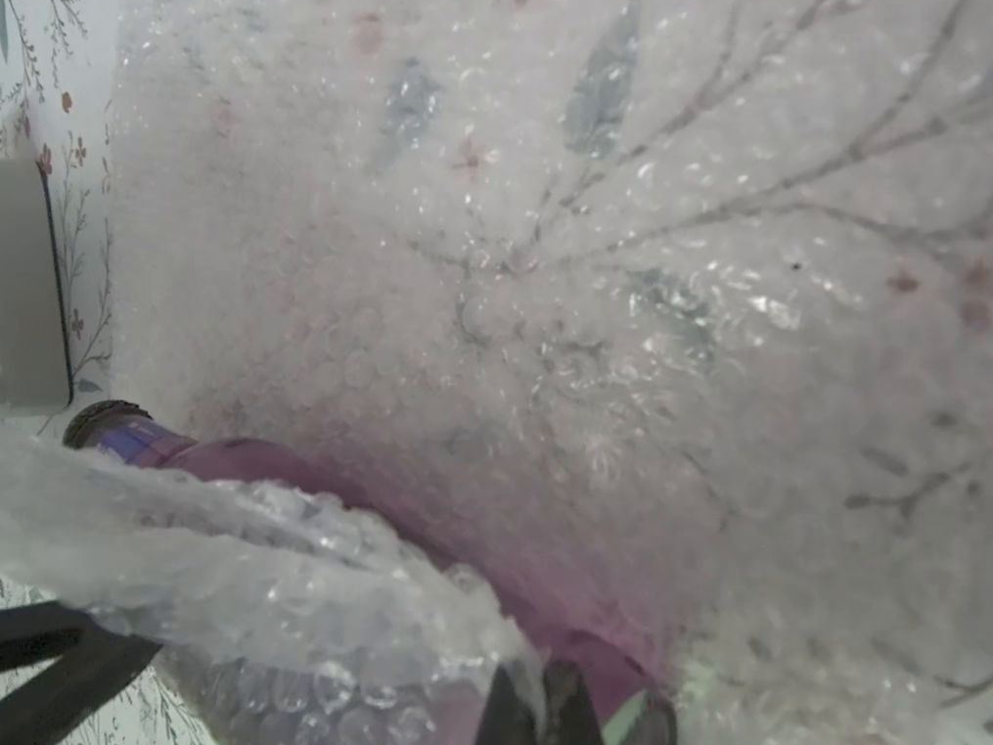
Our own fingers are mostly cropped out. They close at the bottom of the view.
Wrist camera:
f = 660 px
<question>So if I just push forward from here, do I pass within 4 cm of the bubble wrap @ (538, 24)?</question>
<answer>No.</answer>
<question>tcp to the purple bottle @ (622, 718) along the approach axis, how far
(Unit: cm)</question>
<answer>Roughly 2.0 cm.</answer>
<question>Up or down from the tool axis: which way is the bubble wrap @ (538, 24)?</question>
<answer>Up.</answer>
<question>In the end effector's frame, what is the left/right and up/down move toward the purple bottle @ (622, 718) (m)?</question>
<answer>0.015 m to the right, 0.031 m down.</answer>
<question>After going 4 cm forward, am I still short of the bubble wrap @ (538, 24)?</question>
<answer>Yes.</answer>
